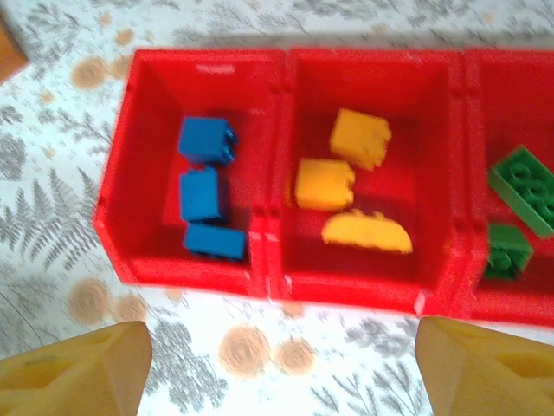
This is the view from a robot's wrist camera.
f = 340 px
If a horizontal line swept up the image from its bottom edge, which would it touch first, the dark blue lego at (209, 139) or the green lego at (511, 255)?
Answer: the green lego
To set a cup down right next to the red tray at (459, 108), which side of the image should it go on, left or right?
Answer: right
Turn this photo 90° to the right: does the dark blue lego at (209, 139) end up below or above the green lego at (511, 255)?
Answer: above
